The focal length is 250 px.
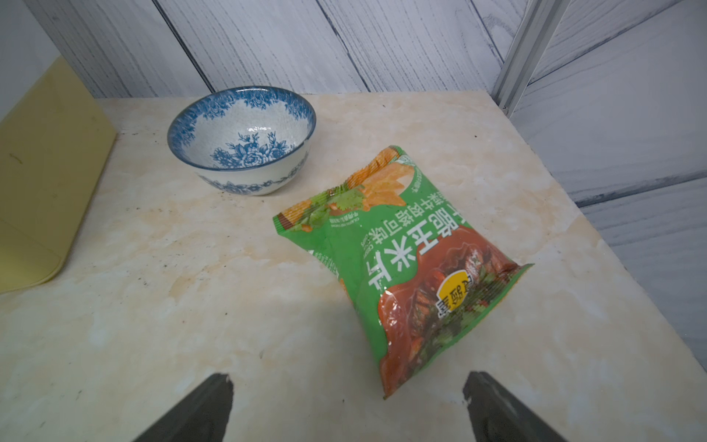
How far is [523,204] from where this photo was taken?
9.29 inches

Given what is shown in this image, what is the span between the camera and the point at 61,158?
20.3cm

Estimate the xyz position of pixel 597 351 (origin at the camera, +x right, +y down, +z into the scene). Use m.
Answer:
(0.163, 0.072, 0.162)

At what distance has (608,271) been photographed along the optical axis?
0.197 meters

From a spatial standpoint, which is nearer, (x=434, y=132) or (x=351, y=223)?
(x=351, y=223)

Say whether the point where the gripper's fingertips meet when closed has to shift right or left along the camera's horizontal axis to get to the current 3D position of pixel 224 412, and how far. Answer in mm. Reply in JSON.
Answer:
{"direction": "left", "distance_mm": 44}

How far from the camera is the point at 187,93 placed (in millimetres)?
353

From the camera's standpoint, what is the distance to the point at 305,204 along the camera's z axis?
166 millimetres

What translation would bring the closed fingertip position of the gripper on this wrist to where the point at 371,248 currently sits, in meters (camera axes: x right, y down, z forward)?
(0.011, -0.043, 0.042)

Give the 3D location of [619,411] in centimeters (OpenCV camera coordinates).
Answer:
(15.8, 9.6, 14.4)

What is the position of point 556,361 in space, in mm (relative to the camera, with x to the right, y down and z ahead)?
(132, 76, 158)

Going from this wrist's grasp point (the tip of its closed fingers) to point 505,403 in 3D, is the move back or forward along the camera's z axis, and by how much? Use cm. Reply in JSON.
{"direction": "back", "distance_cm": 2.2}

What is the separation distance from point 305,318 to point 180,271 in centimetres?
10.4

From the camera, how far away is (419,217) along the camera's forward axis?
0.488ft

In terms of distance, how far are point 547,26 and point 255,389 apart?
1.507 feet

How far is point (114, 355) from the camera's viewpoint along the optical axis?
0.507ft

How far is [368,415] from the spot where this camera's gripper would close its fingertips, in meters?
0.064

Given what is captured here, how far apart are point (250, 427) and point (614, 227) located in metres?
0.376

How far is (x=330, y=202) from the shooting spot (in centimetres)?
15.3

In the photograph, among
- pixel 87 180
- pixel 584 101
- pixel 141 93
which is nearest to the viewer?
pixel 87 180

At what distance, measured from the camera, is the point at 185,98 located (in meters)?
0.334

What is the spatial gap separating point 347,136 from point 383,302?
215 millimetres

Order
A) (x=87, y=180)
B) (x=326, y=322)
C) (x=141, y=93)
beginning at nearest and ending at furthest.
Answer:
1. (x=326, y=322)
2. (x=87, y=180)
3. (x=141, y=93)

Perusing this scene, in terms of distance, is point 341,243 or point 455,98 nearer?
point 341,243

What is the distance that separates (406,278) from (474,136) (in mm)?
243

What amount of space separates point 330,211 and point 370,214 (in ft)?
0.083

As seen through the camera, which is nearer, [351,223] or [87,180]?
[351,223]
